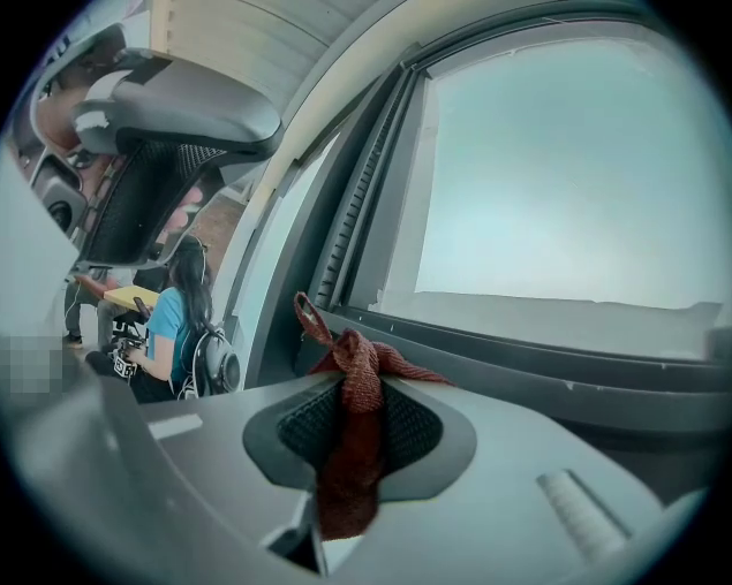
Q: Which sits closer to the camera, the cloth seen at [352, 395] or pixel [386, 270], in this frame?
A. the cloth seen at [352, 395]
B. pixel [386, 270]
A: A
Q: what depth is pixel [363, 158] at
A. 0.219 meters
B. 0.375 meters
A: A
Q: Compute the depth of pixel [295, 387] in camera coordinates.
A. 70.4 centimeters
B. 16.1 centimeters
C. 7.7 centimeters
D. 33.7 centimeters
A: C
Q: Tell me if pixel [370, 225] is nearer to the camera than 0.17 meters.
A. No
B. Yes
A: A
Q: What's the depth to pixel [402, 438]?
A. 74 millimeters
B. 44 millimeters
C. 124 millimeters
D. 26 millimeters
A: A
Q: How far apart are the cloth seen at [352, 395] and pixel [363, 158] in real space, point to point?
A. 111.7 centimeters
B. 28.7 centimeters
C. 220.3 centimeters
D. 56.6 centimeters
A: B
